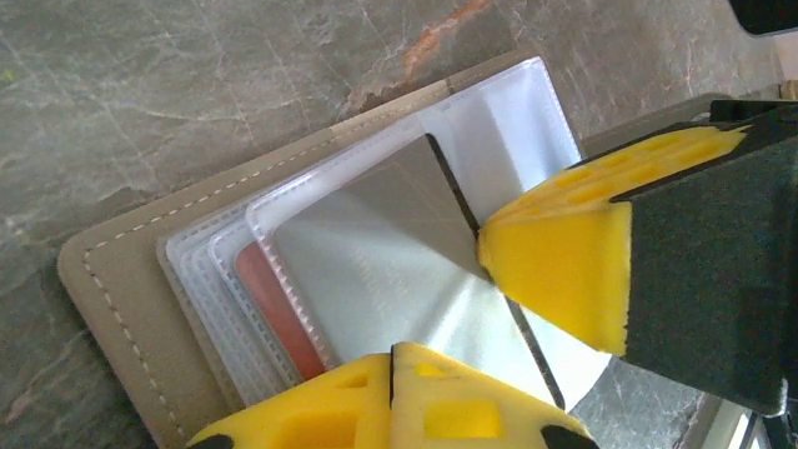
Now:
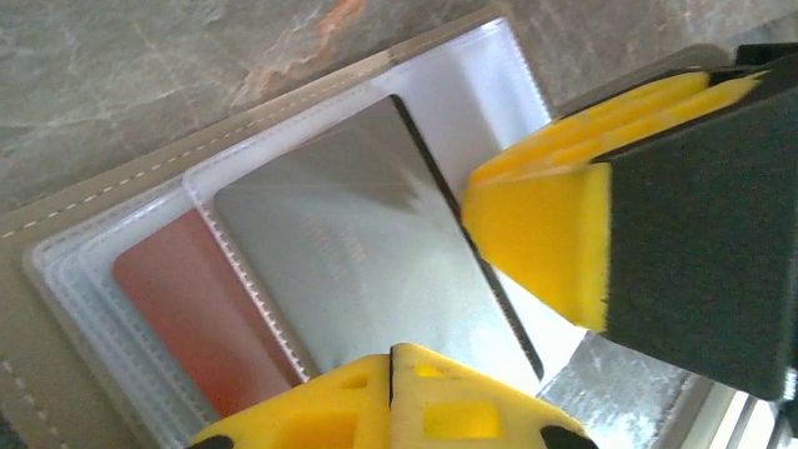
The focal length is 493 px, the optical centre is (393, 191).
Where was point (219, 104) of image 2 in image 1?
[327, 116]
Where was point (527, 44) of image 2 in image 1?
[563, 91]
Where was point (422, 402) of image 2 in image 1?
on the gripper
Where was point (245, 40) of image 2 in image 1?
[349, 63]
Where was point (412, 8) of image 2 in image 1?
[476, 49]
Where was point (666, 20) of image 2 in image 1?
[671, 81]
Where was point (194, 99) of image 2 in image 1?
[308, 110]
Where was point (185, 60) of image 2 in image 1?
[303, 75]
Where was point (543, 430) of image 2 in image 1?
on the gripper
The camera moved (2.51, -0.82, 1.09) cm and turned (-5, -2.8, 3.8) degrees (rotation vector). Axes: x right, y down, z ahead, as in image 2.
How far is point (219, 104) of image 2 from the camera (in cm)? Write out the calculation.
Match in image 1: (327, 116)
Lens distortion: small
Without the rotation = (327, 116) rotated by (5, 2.8, -3.8) degrees = (344, 76)
Shift in x = 344 - 219 = 125 px
Pixels from centre = 344 - 393 = -49 px
Depth = (focal length * move right - pixels from centre * move ahead) / shift = (493 * 2.51 - (-49) * 1.09) / 125 = (1237.43 - (-53.41)) / 125 = 1290.84 / 125 = 10.3 cm
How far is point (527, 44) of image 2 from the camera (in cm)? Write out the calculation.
Match in image 1: (563, 91)
Lens distortion: small
Without the rotation = (563, 91) rotated by (5, 2.8, -3.8) degrees = (586, 31)
Shift in x = 586 - 527 = 59 px
Pixels from centre = 586 - 393 = 193 px
Depth = (focal length * move right - pixels from centre * move ahead) / shift = (493 * 2.51 - 193 * 1.09) / 59 = (1237.43 - 210.37) / 59 = 1027.06 / 59 = 17.4 cm
